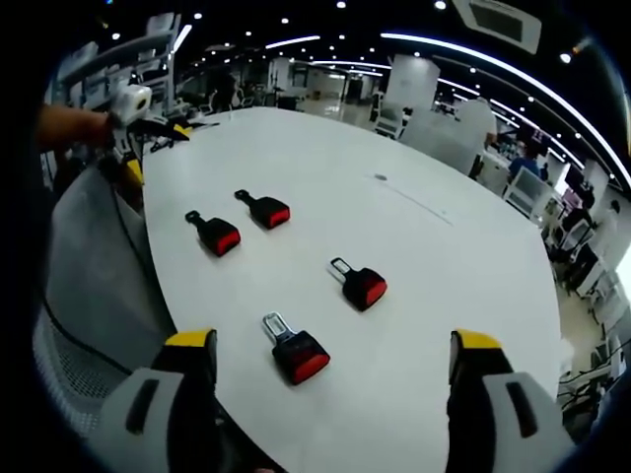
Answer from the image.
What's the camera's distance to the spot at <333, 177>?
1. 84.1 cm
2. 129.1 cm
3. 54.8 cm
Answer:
3
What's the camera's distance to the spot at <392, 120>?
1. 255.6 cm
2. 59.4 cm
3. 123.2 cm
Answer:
1
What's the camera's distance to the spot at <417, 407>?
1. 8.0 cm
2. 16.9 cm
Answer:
2
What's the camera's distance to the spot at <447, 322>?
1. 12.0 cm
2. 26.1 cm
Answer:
2
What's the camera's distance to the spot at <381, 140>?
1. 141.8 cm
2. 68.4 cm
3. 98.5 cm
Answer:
3
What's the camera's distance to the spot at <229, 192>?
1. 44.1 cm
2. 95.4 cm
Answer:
1
